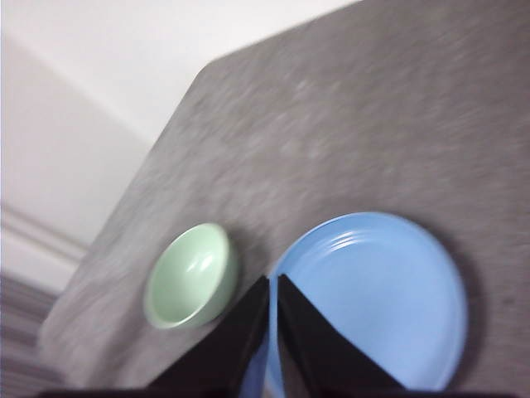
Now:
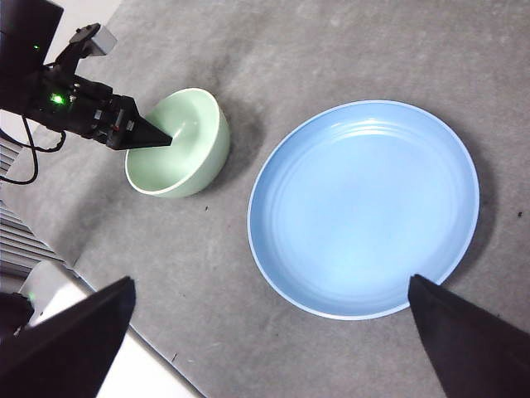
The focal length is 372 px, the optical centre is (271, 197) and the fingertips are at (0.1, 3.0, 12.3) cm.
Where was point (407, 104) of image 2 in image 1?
[383, 212]
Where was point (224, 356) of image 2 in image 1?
out of view
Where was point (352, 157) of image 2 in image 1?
[344, 266]
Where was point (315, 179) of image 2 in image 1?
[315, 291]
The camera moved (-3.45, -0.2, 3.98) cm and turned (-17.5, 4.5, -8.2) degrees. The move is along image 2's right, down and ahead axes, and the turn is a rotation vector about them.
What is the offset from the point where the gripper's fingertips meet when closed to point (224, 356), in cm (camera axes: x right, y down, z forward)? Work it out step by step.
Same point in image 1: out of view, so can't triangulate
Depth by eye ~ 34.9 cm
Right of the camera = (x - centre x) * depth / focal length = (224 - 271) * 34.9 / 372 = -4.4 cm
Down from the camera = (y - centre y) * depth / focal length = (356 - 197) * 34.9 / 372 = 14.9 cm
Offset = (right, down, depth) - fingertips = (-4.4, 14.9, 34.9) - (0.1, 3.0, 12.3) = (-4.5, 11.9, 22.6) cm
Between the fingers? no
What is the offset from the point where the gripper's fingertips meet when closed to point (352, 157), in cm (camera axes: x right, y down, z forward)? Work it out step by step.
Same point in image 1: (344, 266)
Lens distortion: small
Without the rotation = (344, 266) rotated by (17.5, -4.5, 8.2) degrees = (311, 159)
Disparity in x = 311 - 352 = -41 px
Pixels from centre = 311 - 271 = 40 px
Depth = (focal length * move right - pixels from centre * move ahead) / disparity = (372 * (-3.45) - 40 * 3.98) / (-41) = (-1283.4 - 159.2) / (-41) = -1442.6 / (-41) = 35.2 cm
Right of the camera = (x - centre x) * depth / focal length = (352 - 271) * 35.2 / 372 = 7.7 cm
Down from the camera = (y - centre y) * depth / focal length = (157 - 197) * 35.2 / 372 = -3.8 cm
Offset = (right, down, depth) - fingertips = (7.7, -3.8, 35.2) - (0.1, 3.0, 12.3) = (7.6, -6.8, 22.9) cm
Between the fingers? no
